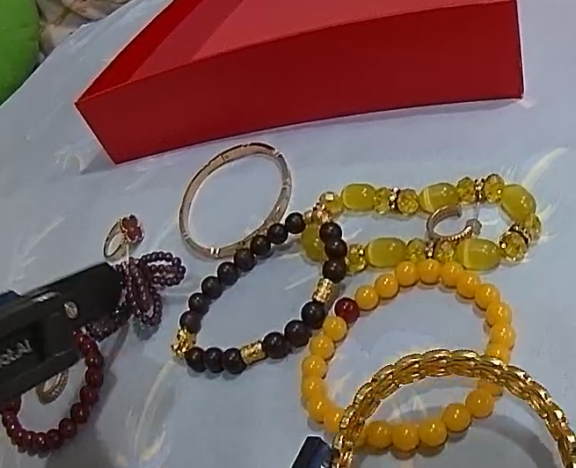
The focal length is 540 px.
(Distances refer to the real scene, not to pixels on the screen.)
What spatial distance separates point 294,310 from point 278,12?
29.5 cm

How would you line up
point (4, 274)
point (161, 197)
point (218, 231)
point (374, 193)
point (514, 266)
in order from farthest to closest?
point (4, 274)
point (161, 197)
point (218, 231)
point (374, 193)
point (514, 266)

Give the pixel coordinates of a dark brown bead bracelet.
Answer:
(261,304)

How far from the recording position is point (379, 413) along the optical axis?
142 mm

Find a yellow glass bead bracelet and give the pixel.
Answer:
[419,230]

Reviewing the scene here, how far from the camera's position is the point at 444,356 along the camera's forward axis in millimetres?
128

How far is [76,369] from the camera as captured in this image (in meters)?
0.211

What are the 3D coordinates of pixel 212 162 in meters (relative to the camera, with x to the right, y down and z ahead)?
(-0.037, -0.034, 0.260)

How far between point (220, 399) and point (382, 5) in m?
0.284

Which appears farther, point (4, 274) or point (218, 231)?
point (4, 274)

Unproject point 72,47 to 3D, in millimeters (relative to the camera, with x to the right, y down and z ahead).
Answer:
(-253, -209, 556)

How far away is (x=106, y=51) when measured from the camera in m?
0.502

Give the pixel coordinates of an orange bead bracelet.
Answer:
(406, 357)

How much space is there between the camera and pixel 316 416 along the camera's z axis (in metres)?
0.147

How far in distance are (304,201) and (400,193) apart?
0.137ft

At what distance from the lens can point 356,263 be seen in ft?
0.595

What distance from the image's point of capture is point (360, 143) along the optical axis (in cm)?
23.2

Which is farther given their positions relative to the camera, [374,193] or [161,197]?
[161,197]

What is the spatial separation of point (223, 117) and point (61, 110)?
0.808ft

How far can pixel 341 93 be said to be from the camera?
0.244 metres
